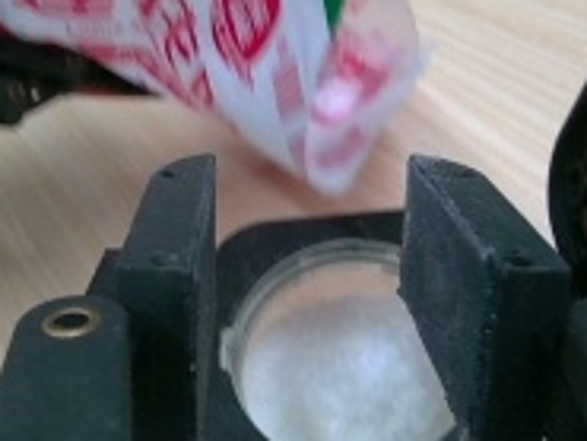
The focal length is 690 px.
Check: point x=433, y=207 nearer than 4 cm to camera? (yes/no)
no
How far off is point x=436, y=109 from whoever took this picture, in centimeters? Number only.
31.3
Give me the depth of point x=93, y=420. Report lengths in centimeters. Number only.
5.7
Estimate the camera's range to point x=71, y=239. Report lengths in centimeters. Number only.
30.1
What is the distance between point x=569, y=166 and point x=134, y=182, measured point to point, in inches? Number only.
8.1
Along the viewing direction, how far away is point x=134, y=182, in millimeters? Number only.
315
